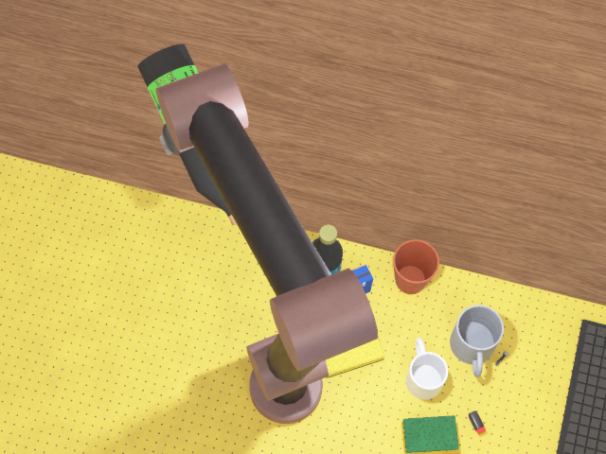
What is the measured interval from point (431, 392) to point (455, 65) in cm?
141.7

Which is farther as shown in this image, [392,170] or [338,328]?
[392,170]

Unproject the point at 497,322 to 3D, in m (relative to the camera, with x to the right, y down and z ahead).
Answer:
(0.348, 0.170, 2.338)

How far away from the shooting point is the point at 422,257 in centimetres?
240.8

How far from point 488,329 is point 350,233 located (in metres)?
0.967

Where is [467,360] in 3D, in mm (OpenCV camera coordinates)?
(298, 243, 2371)

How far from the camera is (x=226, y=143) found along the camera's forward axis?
1.835 metres

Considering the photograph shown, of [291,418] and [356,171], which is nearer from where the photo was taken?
[291,418]

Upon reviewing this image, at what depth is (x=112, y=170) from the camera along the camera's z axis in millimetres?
3380

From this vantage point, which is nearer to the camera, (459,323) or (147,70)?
(147,70)

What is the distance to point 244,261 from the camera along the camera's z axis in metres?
2.449

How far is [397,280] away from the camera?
239.3 cm

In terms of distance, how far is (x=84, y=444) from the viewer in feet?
7.597

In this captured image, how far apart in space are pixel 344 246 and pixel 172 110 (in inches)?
26.45

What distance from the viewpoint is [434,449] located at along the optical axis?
229.4 centimetres

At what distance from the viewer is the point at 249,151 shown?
182.7cm

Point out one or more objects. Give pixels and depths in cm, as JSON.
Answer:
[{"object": "plug", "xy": [476, 422], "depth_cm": 233.0}, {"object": "cup", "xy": [415, 266], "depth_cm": 244.8}]

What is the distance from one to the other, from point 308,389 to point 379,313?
0.675 feet
